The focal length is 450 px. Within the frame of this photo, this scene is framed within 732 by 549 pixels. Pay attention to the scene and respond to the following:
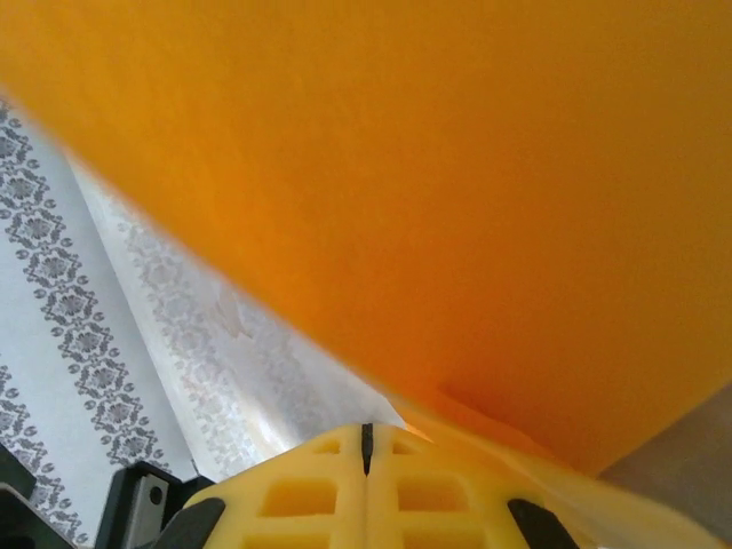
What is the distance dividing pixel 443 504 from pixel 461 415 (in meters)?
0.03

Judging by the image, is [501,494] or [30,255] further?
[30,255]

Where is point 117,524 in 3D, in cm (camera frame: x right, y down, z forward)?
(-8.0, 7.8, 14.2)

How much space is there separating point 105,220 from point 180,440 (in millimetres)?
399

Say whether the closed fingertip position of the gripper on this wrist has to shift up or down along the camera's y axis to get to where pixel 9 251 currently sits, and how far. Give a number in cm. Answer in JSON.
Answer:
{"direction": "up", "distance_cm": 7.5}

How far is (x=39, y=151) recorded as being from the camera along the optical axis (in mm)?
641

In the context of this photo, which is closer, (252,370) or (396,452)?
(396,452)

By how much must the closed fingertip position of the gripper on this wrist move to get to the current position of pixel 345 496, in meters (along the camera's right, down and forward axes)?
(-0.004, -0.004, -0.029)

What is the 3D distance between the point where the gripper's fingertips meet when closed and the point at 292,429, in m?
0.13

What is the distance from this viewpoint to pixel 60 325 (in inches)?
25.49

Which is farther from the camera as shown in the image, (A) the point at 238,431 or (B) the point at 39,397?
(B) the point at 39,397

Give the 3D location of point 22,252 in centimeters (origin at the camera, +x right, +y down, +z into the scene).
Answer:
(-48.6, -3.9, 62.8)

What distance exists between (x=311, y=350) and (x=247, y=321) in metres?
0.06

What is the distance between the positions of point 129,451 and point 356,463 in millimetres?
751

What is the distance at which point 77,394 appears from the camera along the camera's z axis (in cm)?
65.5

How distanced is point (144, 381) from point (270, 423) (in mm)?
553

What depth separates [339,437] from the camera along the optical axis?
84mm

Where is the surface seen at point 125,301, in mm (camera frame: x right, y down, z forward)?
(-371, 34, 689)

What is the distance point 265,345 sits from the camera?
0.20 metres

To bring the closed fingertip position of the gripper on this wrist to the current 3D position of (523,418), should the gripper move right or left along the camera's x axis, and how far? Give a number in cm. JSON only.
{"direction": "right", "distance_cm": 2.9}

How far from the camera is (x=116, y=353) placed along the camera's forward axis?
0.68 meters

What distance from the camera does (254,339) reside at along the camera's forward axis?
0.21m

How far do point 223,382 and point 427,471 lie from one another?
25.4cm

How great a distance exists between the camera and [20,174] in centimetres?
62.9

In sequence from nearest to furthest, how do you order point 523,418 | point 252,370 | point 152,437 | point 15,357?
point 523,418 < point 252,370 < point 15,357 < point 152,437

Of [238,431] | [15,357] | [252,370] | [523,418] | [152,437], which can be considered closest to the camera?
[523,418]

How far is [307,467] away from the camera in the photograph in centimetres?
7.3
